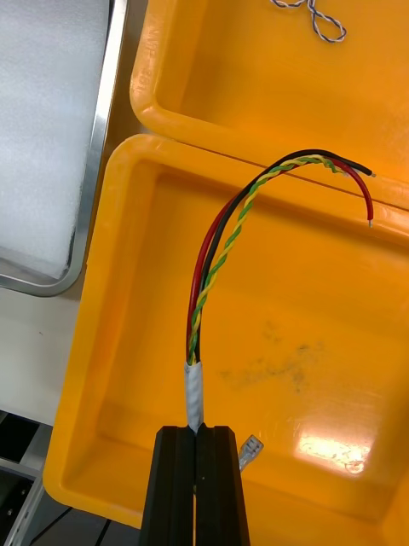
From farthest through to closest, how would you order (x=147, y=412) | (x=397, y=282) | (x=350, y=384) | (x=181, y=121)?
(x=147, y=412) > (x=350, y=384) > (x=397, y=282) > (x=181, y=121)

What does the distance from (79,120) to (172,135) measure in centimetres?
10.5

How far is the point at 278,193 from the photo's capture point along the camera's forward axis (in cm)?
20.9

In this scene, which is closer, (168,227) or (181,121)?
(181,121)

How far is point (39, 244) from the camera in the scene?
294 millimetres

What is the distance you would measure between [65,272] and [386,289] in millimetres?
270

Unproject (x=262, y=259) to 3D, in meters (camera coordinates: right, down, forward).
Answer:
(0.054, -0.011, 0.283)

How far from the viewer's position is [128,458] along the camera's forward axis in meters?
0.326

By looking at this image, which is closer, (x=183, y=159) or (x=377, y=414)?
(x=183, y=159)

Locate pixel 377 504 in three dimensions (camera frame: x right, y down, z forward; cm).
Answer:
(17.8, 23.0, 33.0)

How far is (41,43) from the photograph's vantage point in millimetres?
255

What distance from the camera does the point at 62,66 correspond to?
257mm

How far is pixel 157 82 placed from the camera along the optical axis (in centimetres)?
20.0

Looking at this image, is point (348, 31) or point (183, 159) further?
point (348, 31)

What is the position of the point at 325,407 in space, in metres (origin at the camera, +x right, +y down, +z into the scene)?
(0.119, 0.125, 0.310)

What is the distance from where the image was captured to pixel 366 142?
254 millimetres

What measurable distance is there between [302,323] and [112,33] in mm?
267

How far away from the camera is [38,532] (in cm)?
56.7

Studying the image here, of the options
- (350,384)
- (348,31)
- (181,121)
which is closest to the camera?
(181,121)

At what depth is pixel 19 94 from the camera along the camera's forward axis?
266 mm

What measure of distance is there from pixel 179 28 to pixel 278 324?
23.1 cm

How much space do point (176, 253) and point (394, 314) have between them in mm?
193
